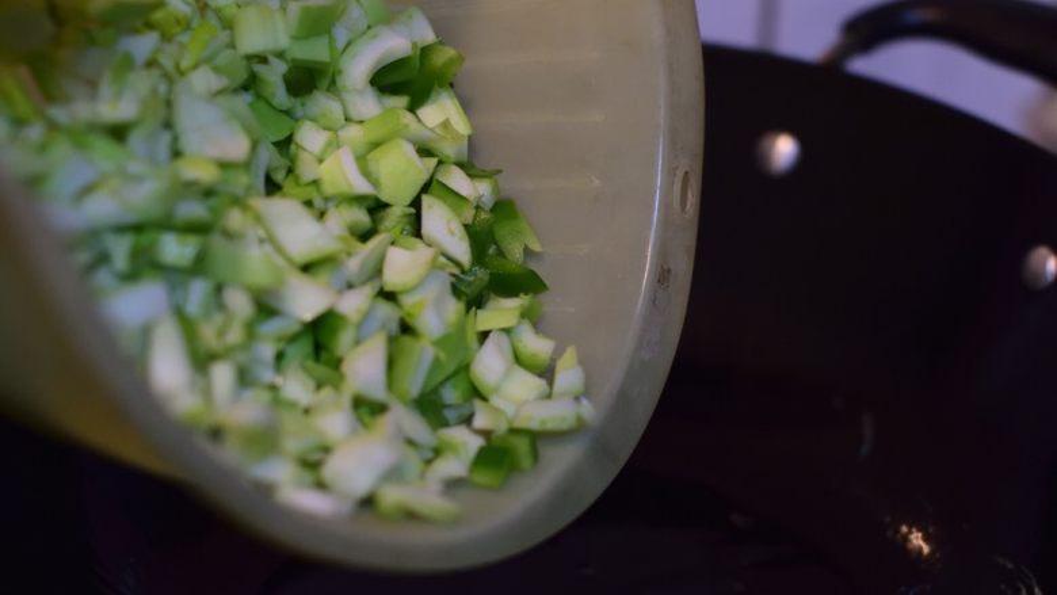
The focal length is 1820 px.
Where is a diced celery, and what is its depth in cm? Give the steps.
Pixel: (296, 231)
Edges: (254, 199), (329, 256)
Size in pixels = sqrt((329 - 254)^2 + (256 - 199)^2) = 94 px
Actual size ≈ 1.6 cm
Distance = focal length * actual size / size in pixels = 1820 * 1.6 / 94 = 31.0 cm
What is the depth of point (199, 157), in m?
0.299
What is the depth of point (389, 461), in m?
0.295
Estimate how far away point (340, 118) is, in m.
0.340
